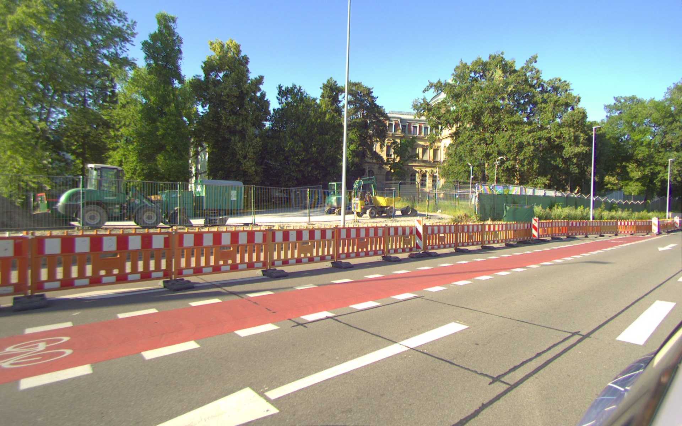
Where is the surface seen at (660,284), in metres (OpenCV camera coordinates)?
(6.77, 1.52, 7.36)

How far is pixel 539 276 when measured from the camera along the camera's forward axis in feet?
27.2

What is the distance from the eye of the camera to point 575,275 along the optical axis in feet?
27.9

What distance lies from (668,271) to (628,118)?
62.6m

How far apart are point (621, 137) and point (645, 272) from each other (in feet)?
214

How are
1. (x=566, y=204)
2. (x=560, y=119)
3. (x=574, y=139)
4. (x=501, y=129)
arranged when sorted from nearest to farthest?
(x=566, y=204) → (x=574, y=139) → (x=501, y=129) → (x=560, y=119)

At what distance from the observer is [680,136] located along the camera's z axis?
176 ft

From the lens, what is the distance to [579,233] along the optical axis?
22.8 m

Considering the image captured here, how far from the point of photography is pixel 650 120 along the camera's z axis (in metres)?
57.2

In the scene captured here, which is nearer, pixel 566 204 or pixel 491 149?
pixel 566 204

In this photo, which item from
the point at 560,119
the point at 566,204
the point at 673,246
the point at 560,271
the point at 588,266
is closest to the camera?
the point at 560,271

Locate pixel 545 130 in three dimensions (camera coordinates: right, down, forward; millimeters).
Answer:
(26649, -9641, 45011)

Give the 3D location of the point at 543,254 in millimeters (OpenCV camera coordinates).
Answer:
(7483, 1575, 12736)

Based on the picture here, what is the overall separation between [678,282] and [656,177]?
72.0 metres

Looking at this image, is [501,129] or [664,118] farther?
[664,118]

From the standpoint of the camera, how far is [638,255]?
12.5 metres

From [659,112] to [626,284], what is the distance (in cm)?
6540

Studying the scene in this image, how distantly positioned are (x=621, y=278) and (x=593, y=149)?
156ft

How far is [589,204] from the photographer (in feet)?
122

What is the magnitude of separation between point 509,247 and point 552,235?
26.7 feet

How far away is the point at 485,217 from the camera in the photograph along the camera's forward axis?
23.1 m

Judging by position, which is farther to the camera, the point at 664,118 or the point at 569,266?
the point at 664,118

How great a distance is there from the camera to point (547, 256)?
12069 mm
